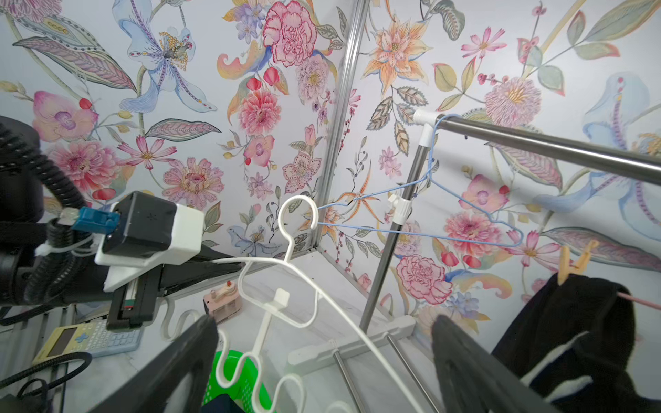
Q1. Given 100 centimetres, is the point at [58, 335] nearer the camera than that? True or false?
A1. true

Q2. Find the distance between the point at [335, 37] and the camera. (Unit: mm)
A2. ~709 millimetres

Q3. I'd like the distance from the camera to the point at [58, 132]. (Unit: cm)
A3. ~44 centimetres

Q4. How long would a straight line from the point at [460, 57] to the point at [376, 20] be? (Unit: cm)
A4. ~29 centimetres

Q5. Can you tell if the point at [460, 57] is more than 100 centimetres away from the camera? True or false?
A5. false

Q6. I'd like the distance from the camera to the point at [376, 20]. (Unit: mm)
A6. ~698 millimetres

